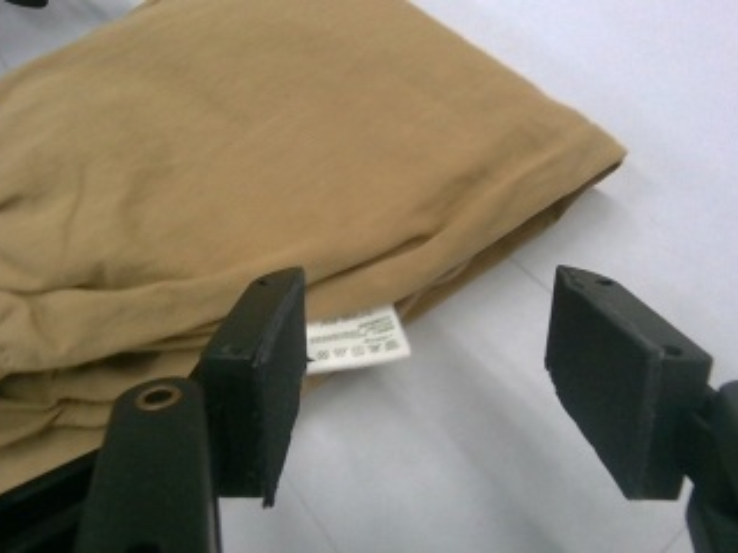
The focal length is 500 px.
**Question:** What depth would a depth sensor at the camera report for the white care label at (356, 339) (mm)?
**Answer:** Around 110 mm.

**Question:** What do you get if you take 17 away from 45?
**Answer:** Taking 17 away from 45 leaves 28.

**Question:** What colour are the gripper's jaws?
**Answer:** Black.

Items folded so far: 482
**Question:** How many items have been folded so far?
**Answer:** 482 items have been folded so far.

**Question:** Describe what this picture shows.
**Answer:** A piece of tan fabric with a small label sticking out lies on a pale surface, with the two jaws of a gripper in front of it.

